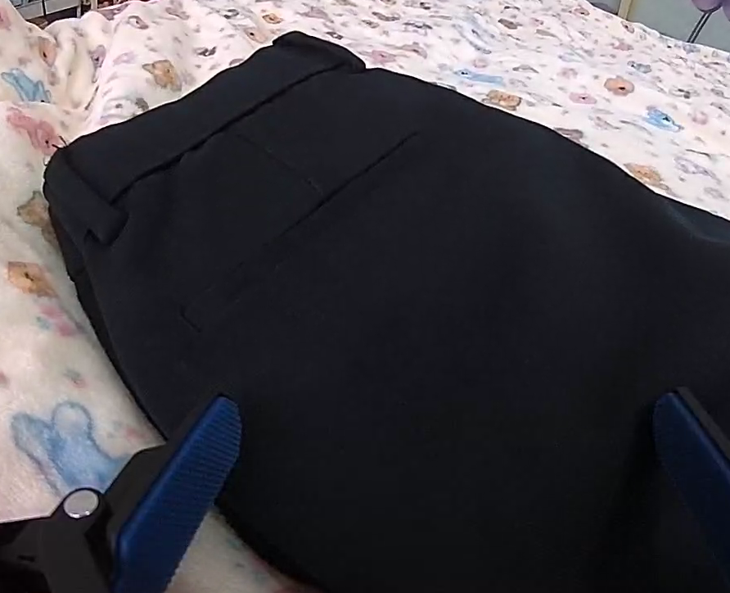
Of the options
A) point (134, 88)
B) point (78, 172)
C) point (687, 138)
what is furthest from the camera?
point (687, 138)

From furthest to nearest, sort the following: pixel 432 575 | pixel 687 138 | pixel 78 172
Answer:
1. pixel 687 138
2. pixel 78 172
3. pixel 432 575

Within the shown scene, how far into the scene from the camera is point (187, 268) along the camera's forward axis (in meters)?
0.142

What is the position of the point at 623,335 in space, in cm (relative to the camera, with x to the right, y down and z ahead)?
(6.7, 1.1, 11.9)

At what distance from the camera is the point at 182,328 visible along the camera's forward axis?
0.428 feet

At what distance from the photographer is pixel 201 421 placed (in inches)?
3.74

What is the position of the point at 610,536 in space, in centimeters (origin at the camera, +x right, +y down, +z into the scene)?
(5.1, 5.4, 9.2)

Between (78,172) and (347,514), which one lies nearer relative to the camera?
(347,514)

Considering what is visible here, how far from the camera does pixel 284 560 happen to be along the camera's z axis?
10.3cm

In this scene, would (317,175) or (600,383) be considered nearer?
(600,383)

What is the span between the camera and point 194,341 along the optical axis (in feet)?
0.421

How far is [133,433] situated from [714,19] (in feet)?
7.251

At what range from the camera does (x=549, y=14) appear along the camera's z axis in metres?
0.655

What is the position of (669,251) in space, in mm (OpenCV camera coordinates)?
(92, -13, 133)

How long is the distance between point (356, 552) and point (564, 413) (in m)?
0.057

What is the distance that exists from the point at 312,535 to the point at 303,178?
0.110m

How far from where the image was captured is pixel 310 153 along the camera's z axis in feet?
0.563

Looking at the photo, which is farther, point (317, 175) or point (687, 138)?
point (687, 138)

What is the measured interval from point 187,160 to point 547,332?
0.134 metres

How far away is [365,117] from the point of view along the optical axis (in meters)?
0.185

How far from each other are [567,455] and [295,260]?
0.290 feet

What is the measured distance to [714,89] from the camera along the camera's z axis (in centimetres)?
64.0
